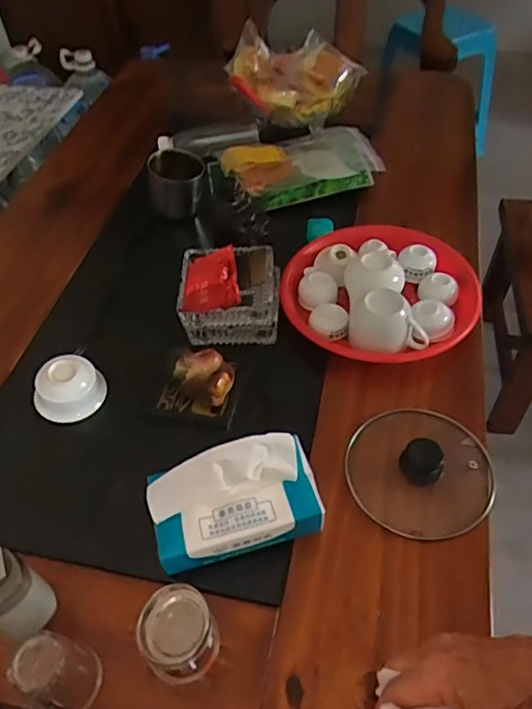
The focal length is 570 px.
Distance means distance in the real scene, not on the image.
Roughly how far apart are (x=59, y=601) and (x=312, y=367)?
1.209 ft

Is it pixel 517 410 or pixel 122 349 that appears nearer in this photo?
pixel 122 349

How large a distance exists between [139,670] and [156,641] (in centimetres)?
5.9

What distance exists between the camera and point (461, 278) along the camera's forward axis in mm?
750

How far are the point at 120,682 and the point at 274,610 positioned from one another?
0.146 meters

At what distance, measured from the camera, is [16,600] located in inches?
18.86

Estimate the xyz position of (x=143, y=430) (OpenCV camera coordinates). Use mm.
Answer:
(-142, 87, 653)

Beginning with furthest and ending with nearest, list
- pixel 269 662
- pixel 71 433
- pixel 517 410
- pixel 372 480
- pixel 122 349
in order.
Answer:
pixel 517 410, pixel 122 349, pixel 71 433, pixel 372 480, pixel 269 662

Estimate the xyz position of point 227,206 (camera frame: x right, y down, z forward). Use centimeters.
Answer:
(-5.6, -21.5, 82.1)

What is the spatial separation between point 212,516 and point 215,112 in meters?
0.936

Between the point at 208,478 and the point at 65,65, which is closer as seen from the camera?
the point at 208,478

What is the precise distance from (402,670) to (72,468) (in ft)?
1.340

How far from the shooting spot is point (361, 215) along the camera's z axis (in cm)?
95.5

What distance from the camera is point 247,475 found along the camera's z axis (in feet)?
1.740

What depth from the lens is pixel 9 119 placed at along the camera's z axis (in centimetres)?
148.8

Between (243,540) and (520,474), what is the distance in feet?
3.604

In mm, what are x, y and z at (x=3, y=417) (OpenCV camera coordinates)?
(-316, 76, 682)

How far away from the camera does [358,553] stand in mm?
551

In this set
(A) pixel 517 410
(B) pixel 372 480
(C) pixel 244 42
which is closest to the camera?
(B) pixel 372 480

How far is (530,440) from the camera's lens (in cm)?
140.2

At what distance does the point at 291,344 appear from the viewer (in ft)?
2.326

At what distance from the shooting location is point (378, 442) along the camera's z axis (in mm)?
610
